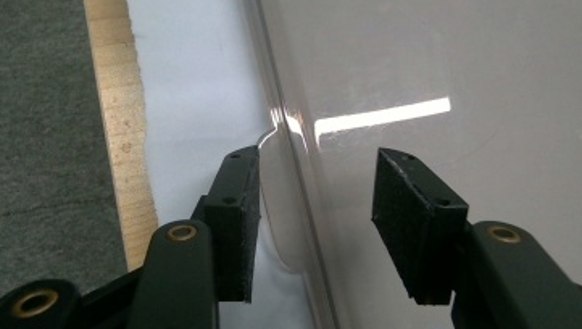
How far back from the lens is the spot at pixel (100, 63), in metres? about 0.129 metres
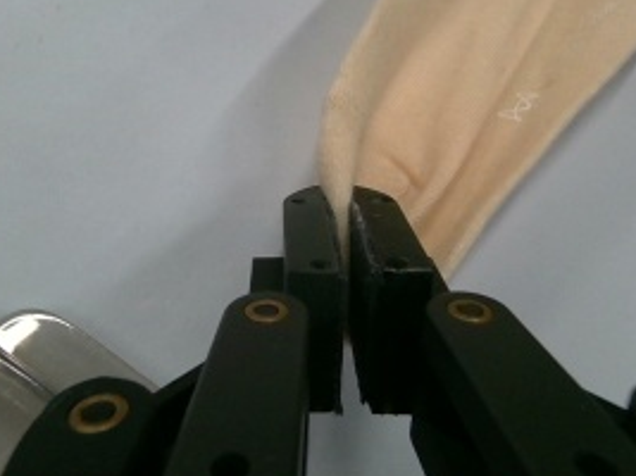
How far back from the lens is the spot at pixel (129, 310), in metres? about 0.098 metres
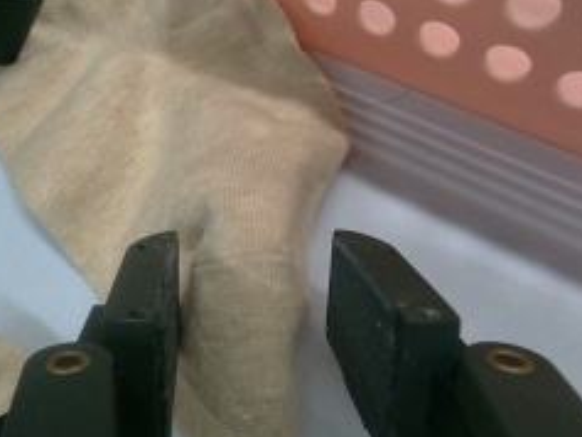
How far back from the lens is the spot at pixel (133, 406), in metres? about 0.071 metres
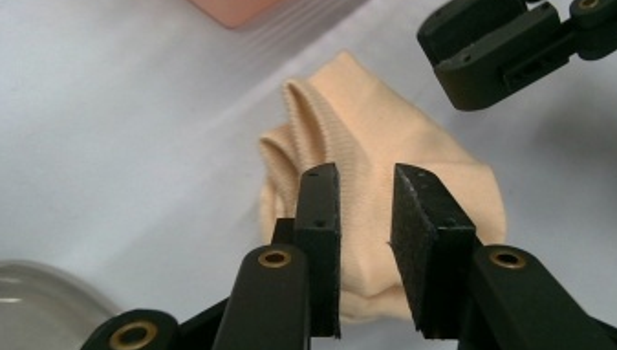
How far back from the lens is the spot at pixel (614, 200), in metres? about 0.191 metres
